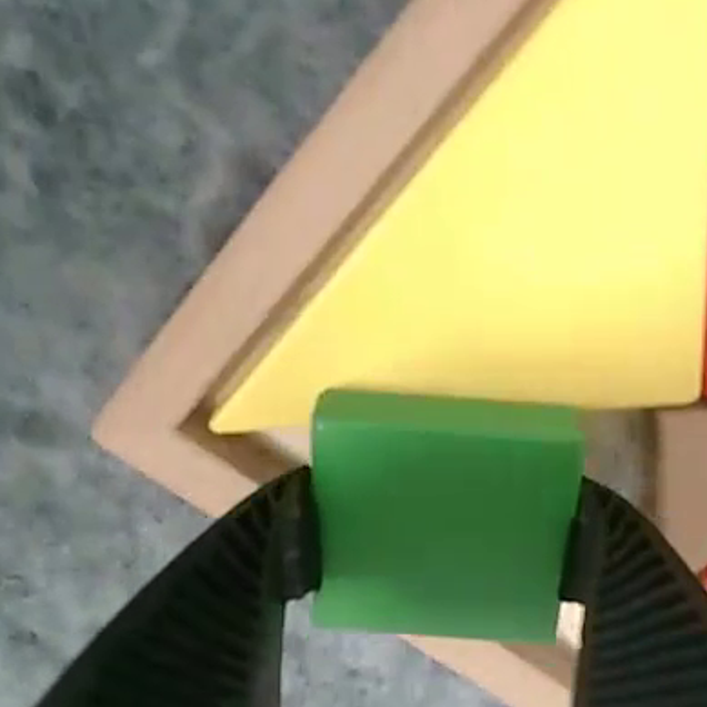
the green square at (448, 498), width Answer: About 3.4 centimeters.
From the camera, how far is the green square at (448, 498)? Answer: Maybe 11.0 centimeters.
